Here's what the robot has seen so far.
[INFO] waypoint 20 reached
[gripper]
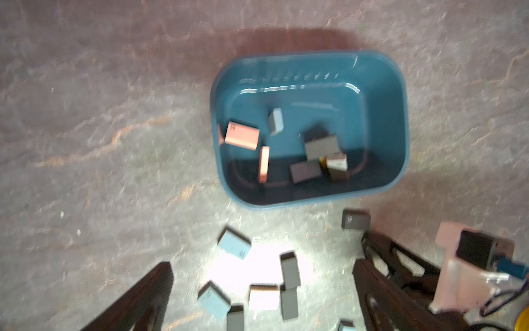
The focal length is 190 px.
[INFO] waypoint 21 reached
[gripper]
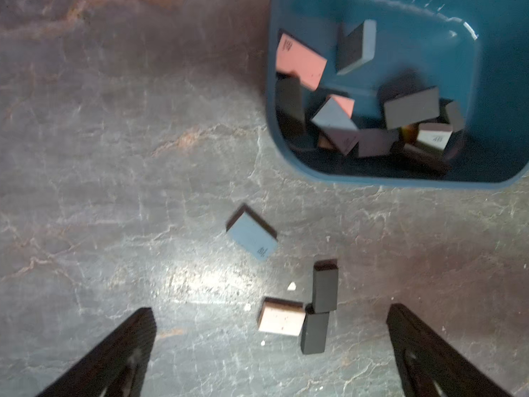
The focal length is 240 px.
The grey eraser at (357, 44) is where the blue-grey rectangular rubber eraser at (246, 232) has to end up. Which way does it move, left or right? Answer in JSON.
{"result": "right"}
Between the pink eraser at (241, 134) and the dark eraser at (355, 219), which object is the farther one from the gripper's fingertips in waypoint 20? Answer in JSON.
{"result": "dark eraser"}
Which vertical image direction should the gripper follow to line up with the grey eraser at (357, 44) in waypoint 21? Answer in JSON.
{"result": "up"}
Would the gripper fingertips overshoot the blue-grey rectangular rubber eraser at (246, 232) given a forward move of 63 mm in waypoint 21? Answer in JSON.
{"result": false}
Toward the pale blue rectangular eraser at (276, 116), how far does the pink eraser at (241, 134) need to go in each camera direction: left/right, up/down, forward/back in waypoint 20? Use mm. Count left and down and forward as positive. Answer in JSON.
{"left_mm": -46, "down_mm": -18, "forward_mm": -24}
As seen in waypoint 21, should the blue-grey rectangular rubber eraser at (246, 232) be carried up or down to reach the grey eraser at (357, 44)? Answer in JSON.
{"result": "up"}
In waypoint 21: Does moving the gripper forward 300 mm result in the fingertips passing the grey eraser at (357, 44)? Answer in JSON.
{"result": true}
